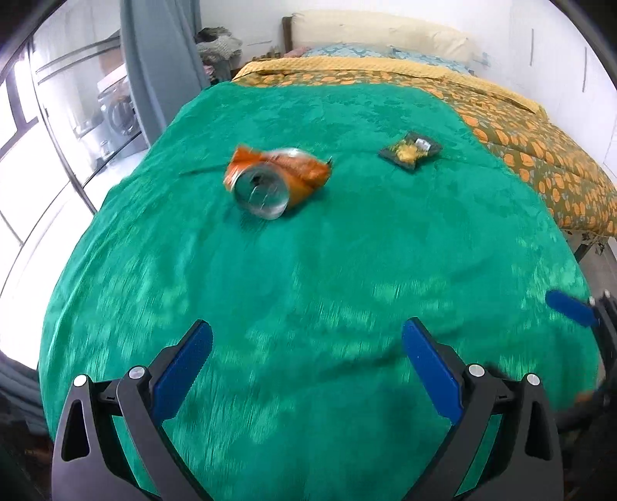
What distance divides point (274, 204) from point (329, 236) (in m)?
0.055

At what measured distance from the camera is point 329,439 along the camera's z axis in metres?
0.099

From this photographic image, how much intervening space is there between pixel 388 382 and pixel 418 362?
36mm

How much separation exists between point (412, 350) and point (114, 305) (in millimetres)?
234

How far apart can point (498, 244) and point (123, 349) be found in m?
0.343

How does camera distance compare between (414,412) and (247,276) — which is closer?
(414,412)

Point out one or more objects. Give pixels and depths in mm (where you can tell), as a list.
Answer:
- grey curtain (157, 65)
- packet (410, 151): 249 mm
- can (275, 180): 183 mm

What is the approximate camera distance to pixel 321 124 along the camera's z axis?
34.3cm

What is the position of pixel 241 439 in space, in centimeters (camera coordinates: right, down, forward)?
(-3.7, 10.2, 10.0)

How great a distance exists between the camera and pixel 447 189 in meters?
0.227

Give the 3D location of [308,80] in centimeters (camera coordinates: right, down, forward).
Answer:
(0.3, -60.2, 63.2)

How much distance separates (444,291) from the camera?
15.0 cm

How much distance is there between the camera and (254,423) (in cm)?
10.7

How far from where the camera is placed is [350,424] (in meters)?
0.104

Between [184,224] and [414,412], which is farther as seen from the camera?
[184,224]

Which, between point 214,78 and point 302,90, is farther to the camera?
point 214,78

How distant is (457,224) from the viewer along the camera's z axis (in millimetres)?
192

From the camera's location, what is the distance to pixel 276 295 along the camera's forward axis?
160mm
